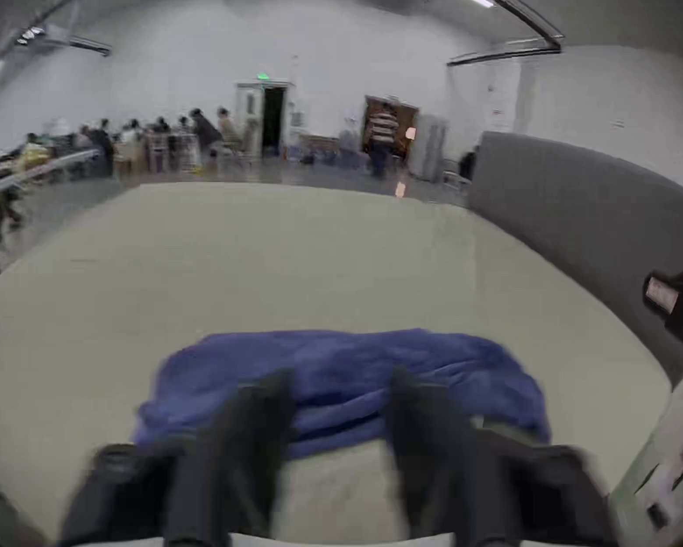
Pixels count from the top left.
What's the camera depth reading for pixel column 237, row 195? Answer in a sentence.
The depth of pixel column 237, row 195 is 103.7 cm.

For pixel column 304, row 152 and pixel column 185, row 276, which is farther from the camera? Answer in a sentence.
Between pixel column 304, row 152 and pixel column 185, row 276, the one lying at greater depth is pixel column 304, row 152.

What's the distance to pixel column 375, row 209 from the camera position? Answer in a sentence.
Pixel column 375, row 209 appears at a camera distance of 107.4 cm.

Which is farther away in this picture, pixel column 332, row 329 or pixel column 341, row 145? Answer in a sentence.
Between pixel column 341, row 145 and pixel column 332, row 329, the one that lies farther from the camera is pixel column 341, row 145.

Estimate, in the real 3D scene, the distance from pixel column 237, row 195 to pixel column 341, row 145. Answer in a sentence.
The distance of pixel column 237, row 195 from pixel column 341, row 145 is about 572.0 cm.

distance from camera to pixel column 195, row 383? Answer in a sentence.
Pixel column 195, row 383 is at a depth of 24.8 cm.

